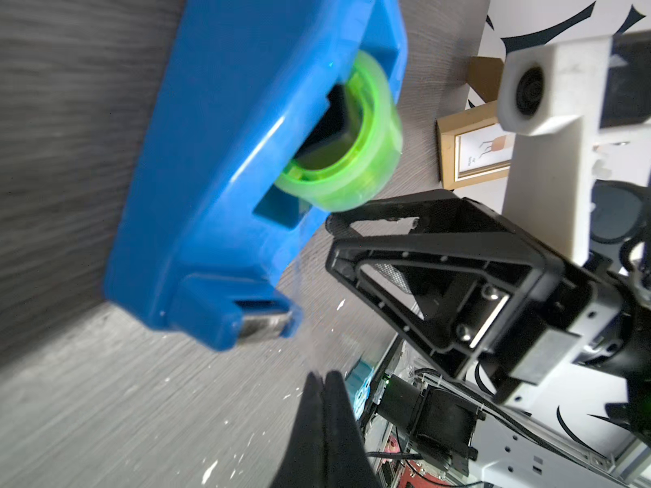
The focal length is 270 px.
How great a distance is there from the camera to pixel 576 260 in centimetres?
11.7

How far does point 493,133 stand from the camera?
350 millimetres

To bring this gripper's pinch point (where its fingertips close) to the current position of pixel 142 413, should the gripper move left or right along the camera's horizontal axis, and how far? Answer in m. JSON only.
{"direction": "left", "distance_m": 0.067}

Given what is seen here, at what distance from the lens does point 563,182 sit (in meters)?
0.12

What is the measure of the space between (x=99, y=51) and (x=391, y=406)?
0.49 m

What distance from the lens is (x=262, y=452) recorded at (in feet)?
0.66

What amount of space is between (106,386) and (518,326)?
15.4 centimetres

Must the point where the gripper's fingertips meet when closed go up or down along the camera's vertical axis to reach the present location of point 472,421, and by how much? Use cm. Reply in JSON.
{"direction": "down", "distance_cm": 17.6}

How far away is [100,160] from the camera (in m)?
0.07

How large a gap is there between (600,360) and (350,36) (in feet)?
0.64

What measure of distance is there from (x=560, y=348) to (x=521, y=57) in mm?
116

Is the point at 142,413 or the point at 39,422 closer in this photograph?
the point at 39,422

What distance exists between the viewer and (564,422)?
0.65 m

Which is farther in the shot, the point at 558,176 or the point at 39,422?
the point at 558,176

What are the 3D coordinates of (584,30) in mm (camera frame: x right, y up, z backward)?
(401, 311, -420)

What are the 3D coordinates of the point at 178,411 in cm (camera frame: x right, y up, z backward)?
(-6.4, -6.8, -11.9)

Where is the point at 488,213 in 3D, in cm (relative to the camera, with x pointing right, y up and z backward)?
(8.2, 1.5, -14.0)

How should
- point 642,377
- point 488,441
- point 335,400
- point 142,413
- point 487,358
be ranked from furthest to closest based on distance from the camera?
point 488,441 → point 642,377 → point 487,358 → point 142,413 → point 335,400

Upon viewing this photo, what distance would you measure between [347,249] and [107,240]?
80 millimetres

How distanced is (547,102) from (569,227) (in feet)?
0.16

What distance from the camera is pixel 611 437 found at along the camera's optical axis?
1.989ft

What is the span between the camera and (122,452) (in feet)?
0.33

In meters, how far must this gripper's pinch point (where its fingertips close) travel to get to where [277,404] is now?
0.12

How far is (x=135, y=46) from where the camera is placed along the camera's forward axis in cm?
6.5

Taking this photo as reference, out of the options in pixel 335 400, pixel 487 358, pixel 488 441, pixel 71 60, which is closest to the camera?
pixel 71 60

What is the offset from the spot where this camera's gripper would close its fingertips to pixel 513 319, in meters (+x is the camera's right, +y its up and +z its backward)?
(0.078, 0.019, -0.017)
